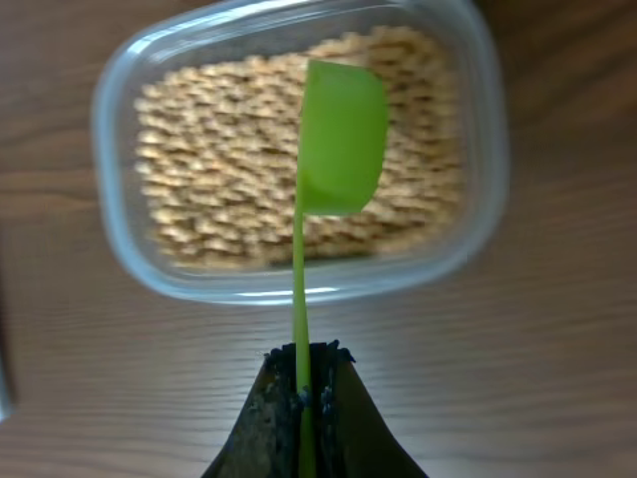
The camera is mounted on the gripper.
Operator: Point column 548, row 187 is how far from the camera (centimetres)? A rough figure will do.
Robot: About 22 centimetres from the camera.
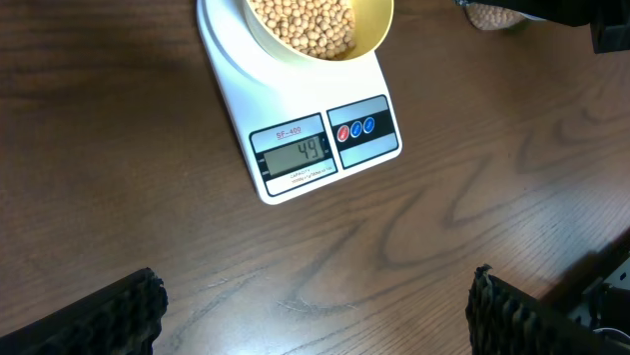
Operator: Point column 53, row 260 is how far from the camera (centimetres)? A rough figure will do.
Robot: About 22 centimetres from the camera.
